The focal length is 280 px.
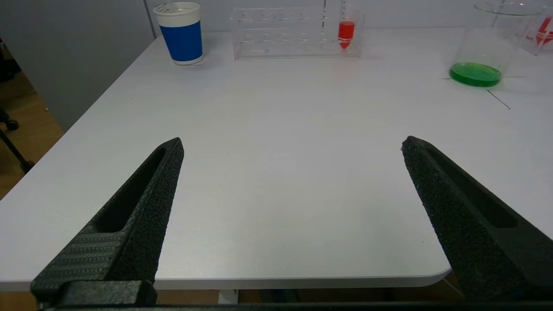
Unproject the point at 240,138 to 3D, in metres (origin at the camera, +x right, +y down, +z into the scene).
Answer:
(-0.041, -0.018, 0.347)

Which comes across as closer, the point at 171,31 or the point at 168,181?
the point at 168,181

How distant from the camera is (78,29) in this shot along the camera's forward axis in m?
0.710

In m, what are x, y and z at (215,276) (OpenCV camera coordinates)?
(-0.045, 0.096, 0.216)

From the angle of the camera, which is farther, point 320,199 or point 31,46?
point 31,46

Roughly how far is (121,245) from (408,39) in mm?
665

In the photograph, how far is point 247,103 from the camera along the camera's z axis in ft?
1.341

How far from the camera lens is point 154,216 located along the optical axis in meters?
0.089

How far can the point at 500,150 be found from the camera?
31.6 centimetres

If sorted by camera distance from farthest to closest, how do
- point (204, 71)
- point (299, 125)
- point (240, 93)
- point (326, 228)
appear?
point (204, 71) > point (240, 93) > point (299, 125) > point (326, 228)

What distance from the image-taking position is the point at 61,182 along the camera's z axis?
0.300 m

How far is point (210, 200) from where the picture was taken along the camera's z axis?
0.275 metres

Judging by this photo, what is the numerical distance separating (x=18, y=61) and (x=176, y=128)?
0.769 metres

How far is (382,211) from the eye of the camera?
10.17 inches

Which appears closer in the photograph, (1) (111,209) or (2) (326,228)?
(1) (111,209)

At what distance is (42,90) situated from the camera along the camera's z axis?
85.6 centimetres

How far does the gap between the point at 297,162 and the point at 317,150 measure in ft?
0.109

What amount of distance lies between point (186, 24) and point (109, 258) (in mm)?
481

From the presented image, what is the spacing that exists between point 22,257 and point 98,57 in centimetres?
68.9

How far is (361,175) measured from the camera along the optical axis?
293 mm

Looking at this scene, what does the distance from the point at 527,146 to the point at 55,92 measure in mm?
1126

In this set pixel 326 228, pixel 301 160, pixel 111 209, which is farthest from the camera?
pixel 301 160

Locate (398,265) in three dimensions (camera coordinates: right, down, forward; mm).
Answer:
(99, 88, 218)
